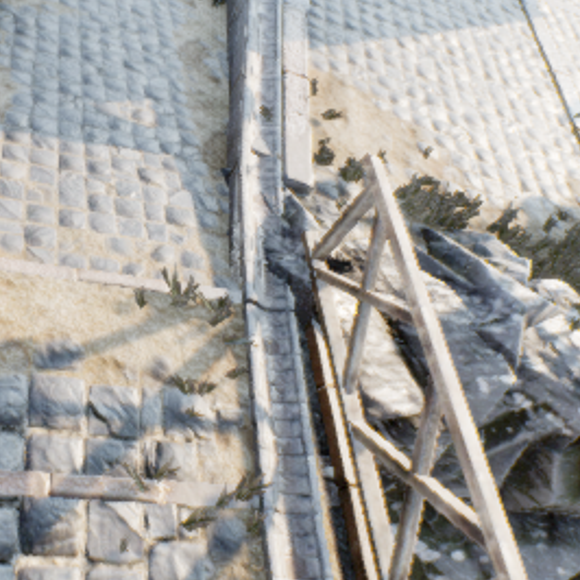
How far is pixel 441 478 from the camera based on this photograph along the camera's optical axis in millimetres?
7381

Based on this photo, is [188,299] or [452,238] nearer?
[188,299]

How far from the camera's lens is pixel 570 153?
924 centimetres

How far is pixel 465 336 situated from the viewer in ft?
20.8

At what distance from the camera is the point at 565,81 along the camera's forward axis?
10.2 metres

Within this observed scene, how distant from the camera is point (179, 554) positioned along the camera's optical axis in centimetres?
430

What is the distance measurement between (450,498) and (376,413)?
151 centimetres

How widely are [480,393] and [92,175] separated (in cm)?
370

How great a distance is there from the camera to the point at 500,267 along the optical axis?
6.90m

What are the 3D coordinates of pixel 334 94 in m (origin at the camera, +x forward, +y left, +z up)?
(7.82, -0.46, 2.20)

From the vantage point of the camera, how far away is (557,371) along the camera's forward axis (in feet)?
22.3

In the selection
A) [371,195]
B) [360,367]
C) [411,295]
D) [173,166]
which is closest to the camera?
[411,295]

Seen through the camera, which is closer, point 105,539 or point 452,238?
point 105,539

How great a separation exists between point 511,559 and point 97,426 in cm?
235

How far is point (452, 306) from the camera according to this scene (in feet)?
20.9

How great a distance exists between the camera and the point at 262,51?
768 cm

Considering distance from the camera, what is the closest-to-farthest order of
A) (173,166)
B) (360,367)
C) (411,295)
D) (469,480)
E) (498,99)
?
(469,480) → (411,295) → (360,367) → (173,166) → (498,99)

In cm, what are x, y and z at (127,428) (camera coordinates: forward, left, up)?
(453, 107, -88)

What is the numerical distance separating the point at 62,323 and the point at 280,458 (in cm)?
173

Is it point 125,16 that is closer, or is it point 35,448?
point 35,448

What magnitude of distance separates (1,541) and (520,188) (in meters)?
6.57

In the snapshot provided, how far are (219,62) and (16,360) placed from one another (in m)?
5.23

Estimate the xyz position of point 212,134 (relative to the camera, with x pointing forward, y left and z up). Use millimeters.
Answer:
(7135, 823, 1642)
